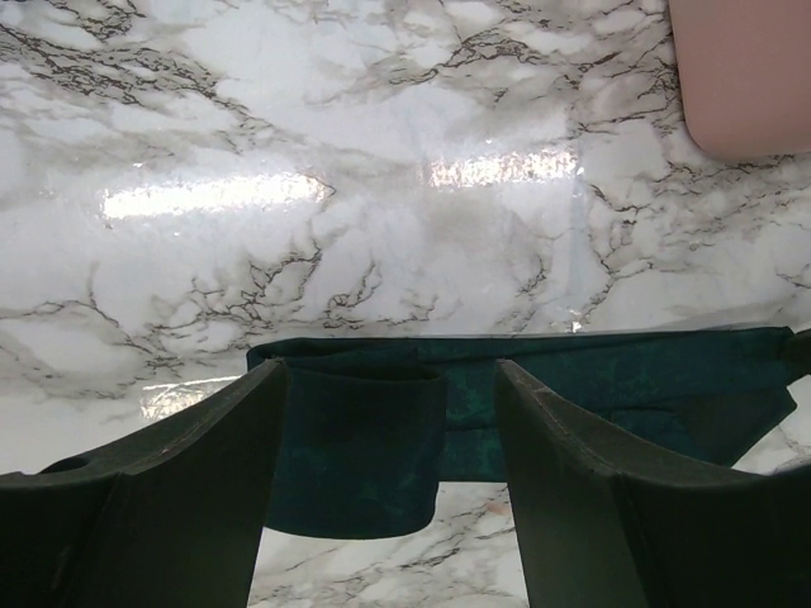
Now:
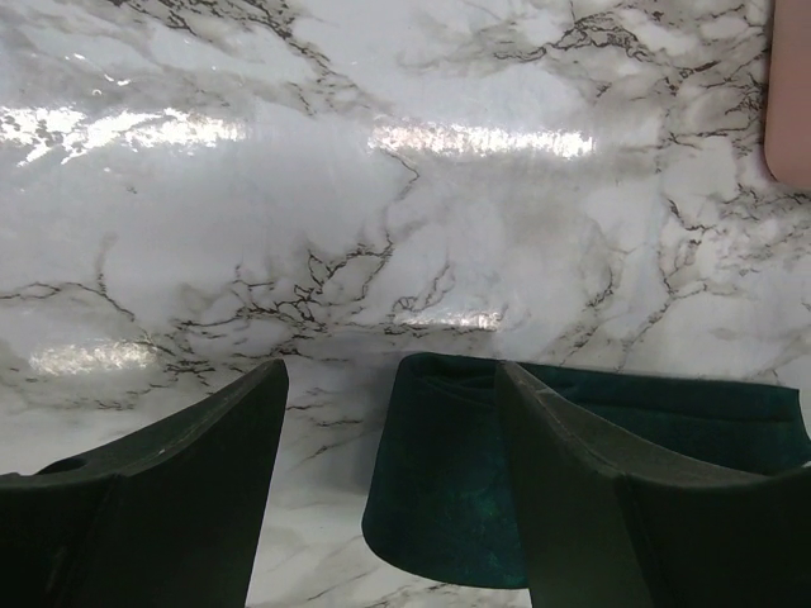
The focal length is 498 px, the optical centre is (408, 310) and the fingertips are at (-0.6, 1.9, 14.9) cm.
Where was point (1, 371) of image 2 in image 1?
[27, 370]
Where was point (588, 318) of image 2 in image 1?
[523, 303]
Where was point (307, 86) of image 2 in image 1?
[232, 131]
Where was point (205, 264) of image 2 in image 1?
[168, 278]
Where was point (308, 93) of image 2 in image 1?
[234, 136]
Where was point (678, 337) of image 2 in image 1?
[629, 316]
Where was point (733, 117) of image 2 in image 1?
[647, 100]
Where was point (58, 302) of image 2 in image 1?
[63, 315]
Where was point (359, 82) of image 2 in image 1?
[274, 122]
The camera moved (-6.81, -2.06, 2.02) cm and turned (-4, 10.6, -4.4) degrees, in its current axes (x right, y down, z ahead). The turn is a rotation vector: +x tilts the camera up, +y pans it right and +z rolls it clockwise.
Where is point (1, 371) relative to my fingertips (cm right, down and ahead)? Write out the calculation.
In image 1: (27, 370)
Lens distortion: small
Corrected for the turn = (27, 370) rotated by (4, -10.6, 4.4) degrees = (-146, 304)
Parallax in x = -146 - 1 = -147 px
Pixels from centre = -146 - 408 = -554 px
Depth = (focal length × move right - pixels from centre × move ahead) / parallax = (498 × (-6.81) - (-554) × 2.02) / (-147) = (-3391.38 - (-1119.08)) / (-147) = -2272.3 / (-147) = 15.5 cm
Right of the camera ≈ -12.9 cm
Down from the camera ≈ 1.9 cm
Offset = (right, down, depth) - fingertips = (-12.9, 1.9, 15.5) - (-0.6, 1.9, 14.9) = (-12.3, 0.0, 0.6) cm
Between the fingers? no
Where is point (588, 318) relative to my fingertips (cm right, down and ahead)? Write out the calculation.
In image 1: (523, 303)
Lens distortion: small
Corrected for the turn = (523, 303) rotated by (4, -10.6, 4.4) degrees = (431, 274)
Parallax in x = 431 - 588 = -157 px
Pixels from centre = 431 - 408 = 23 px
Depth = (focal length × move right - pixels from centre × move ahead) / parallax = (498 × (-6.81) - 23 × 2.02) / (-157) = (-3391.38 - 46.46) / (-157) = -3437.84 / (-157) = 21.9 cm
Right of the camera = (x - centre x) × depth / focal length = (588 - 408) × 21.9 / 498 = 7.9 cm
Down from the camera = (y - centre y) × depth / focal length = (318 - 310) × 21.9 / 498 = 0.4 cm
Offset = (right, down, depth) - fingertips = (7.9, 0.4, 21.9) - (-0.6, 1.9, 14.9) = (8.5, -1.5, 7.0) cm
Between the fingers? no
